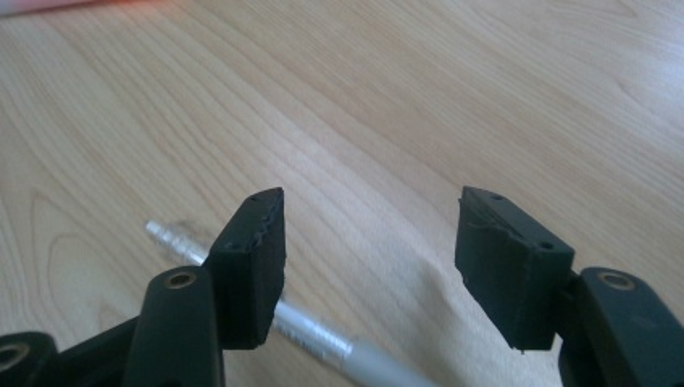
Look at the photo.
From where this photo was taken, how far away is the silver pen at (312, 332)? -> 11.7 cm
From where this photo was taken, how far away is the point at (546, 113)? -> 16.0 cm
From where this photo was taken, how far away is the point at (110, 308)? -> 13.3 cm
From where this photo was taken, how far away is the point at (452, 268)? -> 13.2 cm
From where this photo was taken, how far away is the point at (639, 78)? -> 16.6 cm
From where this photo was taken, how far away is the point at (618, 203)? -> 13.8 cm
